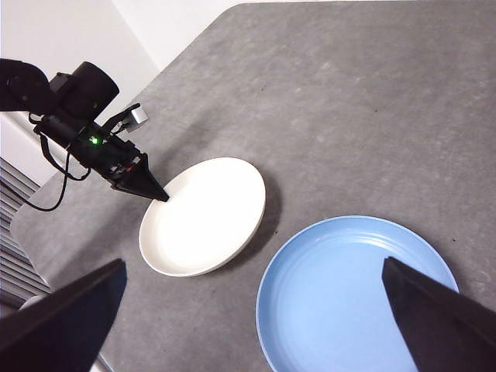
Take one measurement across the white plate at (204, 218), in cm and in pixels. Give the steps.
Real size ≈ 19.1 cm
Edges: (148, 264), (258, 172)
Size in pixels = √((258 - 148)² + (264 - 172)²) = 143 px
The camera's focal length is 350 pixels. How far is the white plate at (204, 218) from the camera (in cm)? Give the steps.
Distance from the camera = focal length · real size / size in pixels = 350 · 19.1 / 143 = 46.7 cm
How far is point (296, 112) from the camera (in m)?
0.59
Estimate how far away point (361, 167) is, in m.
0.47
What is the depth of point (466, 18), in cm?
57.2
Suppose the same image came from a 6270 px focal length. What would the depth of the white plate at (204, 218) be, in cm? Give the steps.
Distance from the camera = focal length · real size / size in pixels = 6270 · 19.1 / 143 = 837.5 cm
